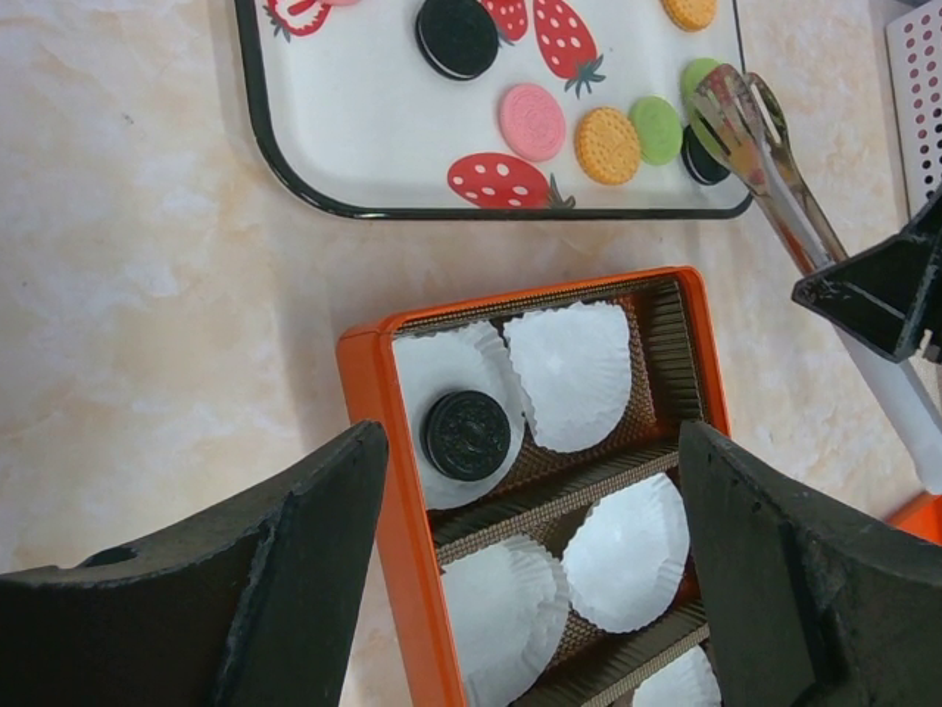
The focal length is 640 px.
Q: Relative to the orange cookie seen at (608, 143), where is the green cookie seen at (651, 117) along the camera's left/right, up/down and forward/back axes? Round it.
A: right by 3 centimetres, up by 3 centimetres, forward by 3 centimetres
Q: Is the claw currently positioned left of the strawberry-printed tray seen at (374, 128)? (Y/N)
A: N
